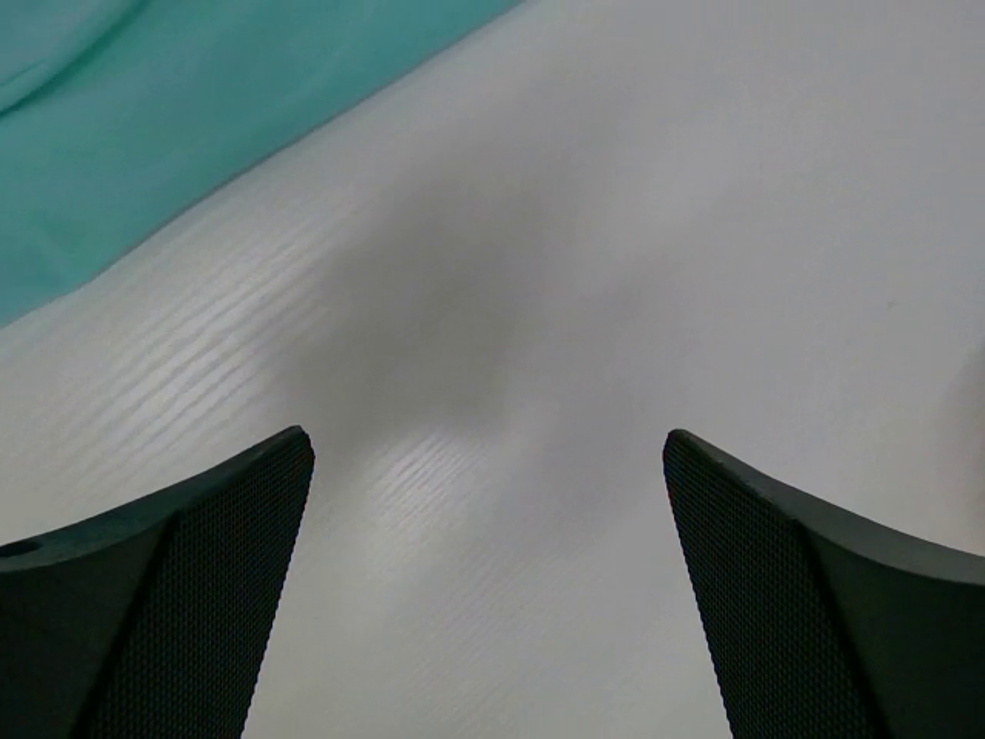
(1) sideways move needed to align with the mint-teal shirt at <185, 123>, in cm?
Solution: left: 9.9
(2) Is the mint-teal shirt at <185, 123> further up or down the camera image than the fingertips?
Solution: up
